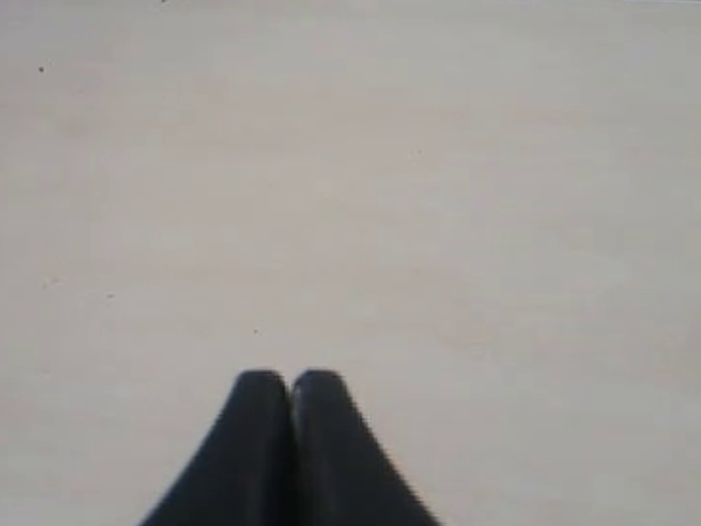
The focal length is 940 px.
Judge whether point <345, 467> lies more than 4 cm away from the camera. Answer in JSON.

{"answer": true}

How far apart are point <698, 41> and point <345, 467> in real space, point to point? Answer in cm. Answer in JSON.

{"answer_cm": 56.9}

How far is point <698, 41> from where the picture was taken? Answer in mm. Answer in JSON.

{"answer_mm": 596}

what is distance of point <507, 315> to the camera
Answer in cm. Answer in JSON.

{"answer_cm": 39.7}

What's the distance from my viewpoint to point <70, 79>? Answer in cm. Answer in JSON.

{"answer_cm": 54.4}

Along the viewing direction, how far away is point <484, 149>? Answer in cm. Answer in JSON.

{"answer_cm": 49.6}

